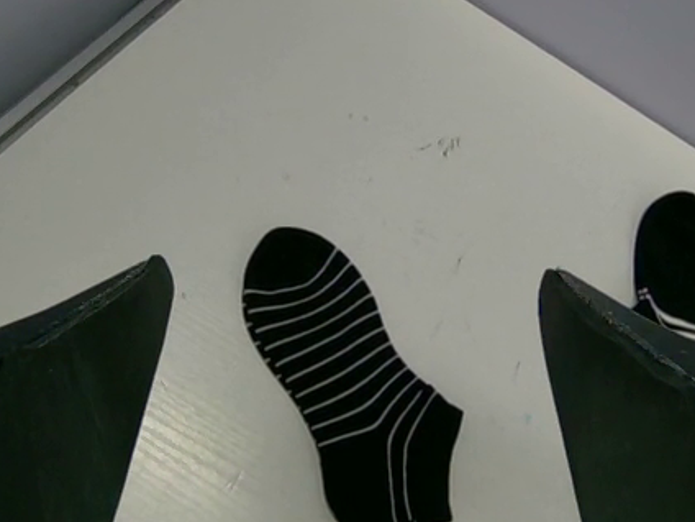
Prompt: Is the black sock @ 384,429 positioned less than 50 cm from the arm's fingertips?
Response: yes

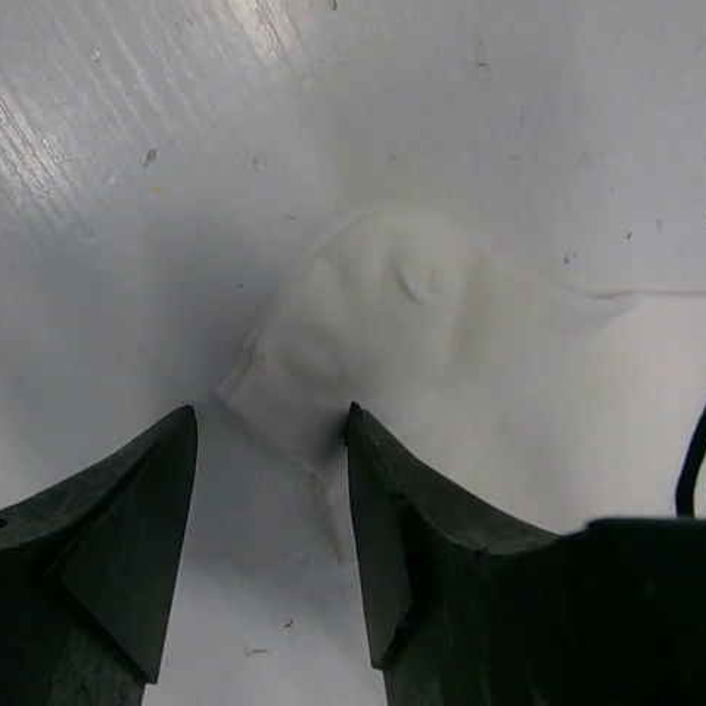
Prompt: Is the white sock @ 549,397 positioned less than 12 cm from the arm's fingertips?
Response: yes

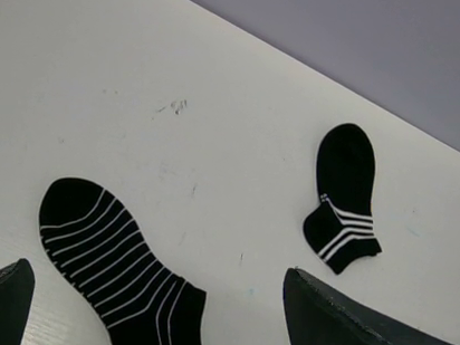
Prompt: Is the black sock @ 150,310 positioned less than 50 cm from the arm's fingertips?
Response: yes

